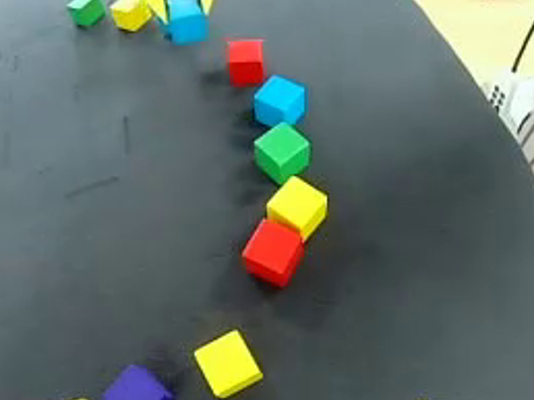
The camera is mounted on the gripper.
**If you convert top-origin pixel y to y-up coordinates using y' = height - y, which has the smaller y', the purple cube at (135, 394) or the blue cube at (282, 100)?**
The purple cube

**Measuring each object's horizontal distance from the right edge of the image, which is closer, the blue cube at (282, 100) or the purple cube at (135, 394)?**
The blue cube

**Looking through the camera, which side of the green cube at (282, 152) does the purple cube at (135, 394) not sit on, left or right?**
Right

